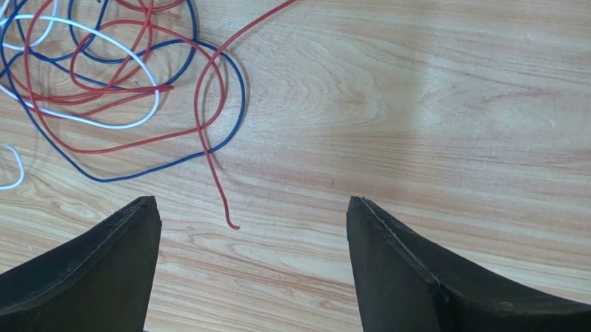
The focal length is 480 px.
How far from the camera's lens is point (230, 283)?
0.923 feet

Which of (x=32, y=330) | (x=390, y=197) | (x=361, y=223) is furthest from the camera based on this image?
(x=390, y=197)

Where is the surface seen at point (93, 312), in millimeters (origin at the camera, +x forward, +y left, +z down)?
(87, 38, 28)

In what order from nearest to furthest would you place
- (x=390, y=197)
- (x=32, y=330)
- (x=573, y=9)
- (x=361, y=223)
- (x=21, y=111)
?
(x=32, y=330) < (x=361, y=223) < (x=573, y=9) < (x=390, y=197) < (x=21, y=111)

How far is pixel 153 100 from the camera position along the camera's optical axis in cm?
25.8

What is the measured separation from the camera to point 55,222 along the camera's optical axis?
0.29 m

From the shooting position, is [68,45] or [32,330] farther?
[68,45]

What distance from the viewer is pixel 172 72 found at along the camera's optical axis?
0.824ft

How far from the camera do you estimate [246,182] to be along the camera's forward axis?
0.857 ft

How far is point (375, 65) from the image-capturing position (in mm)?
232

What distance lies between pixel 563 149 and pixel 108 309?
0.692 ft

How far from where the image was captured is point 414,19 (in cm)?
22.3

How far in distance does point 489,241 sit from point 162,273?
0.18 meters

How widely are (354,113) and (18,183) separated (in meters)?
0.21

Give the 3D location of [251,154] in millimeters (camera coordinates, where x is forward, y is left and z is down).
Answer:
(256, 24, -6)

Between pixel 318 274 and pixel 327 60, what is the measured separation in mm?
117

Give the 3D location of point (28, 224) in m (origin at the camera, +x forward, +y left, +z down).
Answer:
(0.298, 0.175, 0.038)

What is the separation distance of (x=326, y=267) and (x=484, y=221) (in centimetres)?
8.4

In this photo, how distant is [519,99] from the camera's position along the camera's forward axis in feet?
0.74

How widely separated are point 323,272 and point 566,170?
129 millimetres

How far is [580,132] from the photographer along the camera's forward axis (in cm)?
22.5

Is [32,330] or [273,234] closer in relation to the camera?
[32,330]

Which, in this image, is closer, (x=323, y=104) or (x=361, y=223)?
(x=361, y=223)
